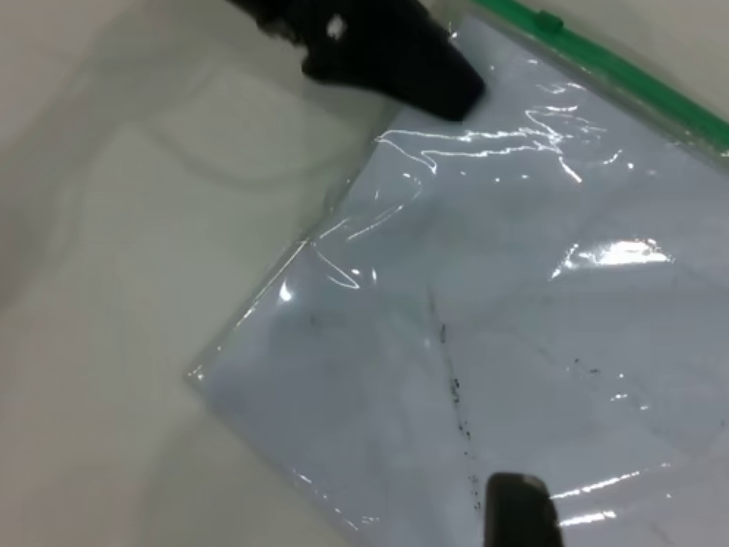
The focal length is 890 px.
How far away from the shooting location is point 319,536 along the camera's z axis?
14.95 inches

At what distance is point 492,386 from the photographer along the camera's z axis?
37.4 centimetres

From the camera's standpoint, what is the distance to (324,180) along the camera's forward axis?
0.433 metres

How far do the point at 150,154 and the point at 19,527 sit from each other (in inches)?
7.85

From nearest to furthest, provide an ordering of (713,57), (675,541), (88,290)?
(675,541), (713,57), (88,290)

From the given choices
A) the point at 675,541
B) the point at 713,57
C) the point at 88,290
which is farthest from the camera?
the point at 88,290

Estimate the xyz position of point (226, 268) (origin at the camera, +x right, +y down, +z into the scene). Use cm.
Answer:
(-6.8, -0.3, 43.8)

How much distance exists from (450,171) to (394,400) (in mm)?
108

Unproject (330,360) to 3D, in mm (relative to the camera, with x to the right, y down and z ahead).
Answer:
(-16, 40, 403)

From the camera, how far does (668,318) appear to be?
0.358m

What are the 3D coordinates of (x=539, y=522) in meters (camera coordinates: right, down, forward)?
(0.021, 0.030, 0.108)

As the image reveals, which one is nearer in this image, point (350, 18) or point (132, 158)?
point (350, 18)

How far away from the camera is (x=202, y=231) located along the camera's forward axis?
17.70 inches

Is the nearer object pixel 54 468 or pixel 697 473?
pixel 697 473

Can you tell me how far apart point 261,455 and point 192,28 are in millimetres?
240

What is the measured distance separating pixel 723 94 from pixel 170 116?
0.274 meters

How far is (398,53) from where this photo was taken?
0.359 meters

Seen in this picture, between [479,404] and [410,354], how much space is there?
0.038m

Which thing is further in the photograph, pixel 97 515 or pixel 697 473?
pixel 97 515

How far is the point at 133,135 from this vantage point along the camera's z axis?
19.07 inches

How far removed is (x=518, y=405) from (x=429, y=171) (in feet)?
0.385

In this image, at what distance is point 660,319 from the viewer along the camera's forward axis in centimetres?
35.9

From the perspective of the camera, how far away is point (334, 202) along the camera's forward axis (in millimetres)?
427
